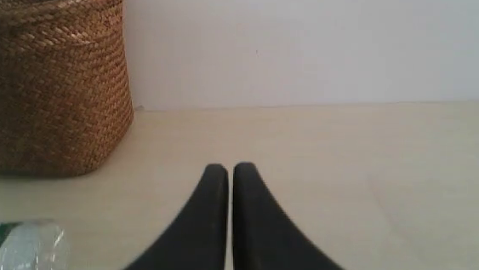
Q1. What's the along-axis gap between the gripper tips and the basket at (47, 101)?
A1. about 33.1 cm

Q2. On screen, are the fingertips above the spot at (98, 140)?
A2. no

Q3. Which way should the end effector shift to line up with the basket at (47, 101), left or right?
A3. left

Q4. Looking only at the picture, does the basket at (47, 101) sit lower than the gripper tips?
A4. no

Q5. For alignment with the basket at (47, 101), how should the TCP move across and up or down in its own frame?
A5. left: 20.3 cm, down: 11.4 cm

